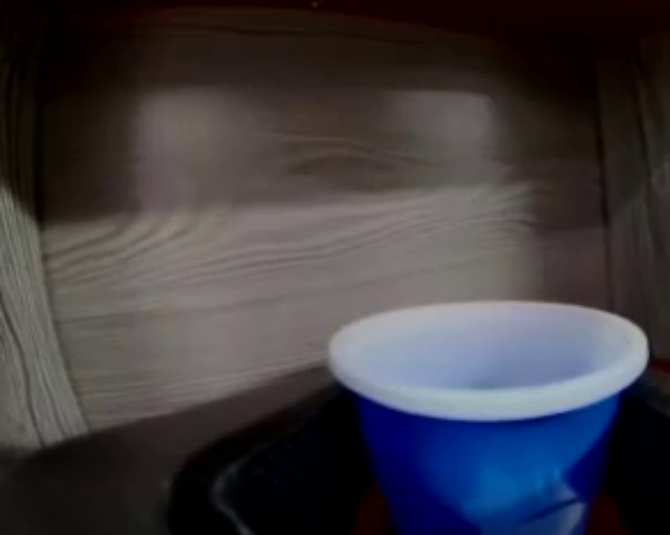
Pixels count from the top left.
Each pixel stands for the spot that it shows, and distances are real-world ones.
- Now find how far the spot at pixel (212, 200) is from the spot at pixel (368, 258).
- about 6.8 cm
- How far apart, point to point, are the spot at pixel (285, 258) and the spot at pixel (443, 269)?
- about 7.3 cm
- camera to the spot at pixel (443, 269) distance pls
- about 16.2 cm
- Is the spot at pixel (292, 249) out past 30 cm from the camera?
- no
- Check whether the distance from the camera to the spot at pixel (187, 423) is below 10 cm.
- no
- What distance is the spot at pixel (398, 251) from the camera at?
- about 15.8 cm
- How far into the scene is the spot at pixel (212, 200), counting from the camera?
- about 14.4 cm
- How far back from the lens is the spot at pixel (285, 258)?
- about 15.1 cm
